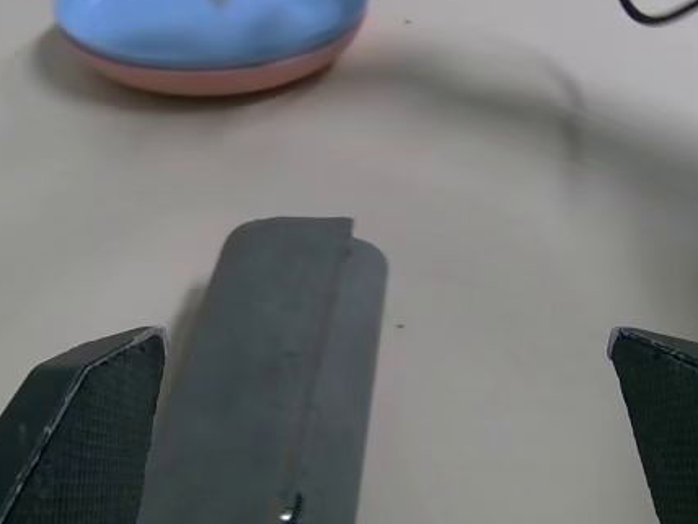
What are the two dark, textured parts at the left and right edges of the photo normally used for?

They close around objects to pick them up and hold them.

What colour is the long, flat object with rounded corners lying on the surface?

Dark grey

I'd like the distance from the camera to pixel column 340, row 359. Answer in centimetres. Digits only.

18.6

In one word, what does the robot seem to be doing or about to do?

Grasping

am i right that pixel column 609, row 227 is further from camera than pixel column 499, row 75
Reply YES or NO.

NO

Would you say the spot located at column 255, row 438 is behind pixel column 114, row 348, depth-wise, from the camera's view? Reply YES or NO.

YES

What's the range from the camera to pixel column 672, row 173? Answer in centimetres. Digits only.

31.3

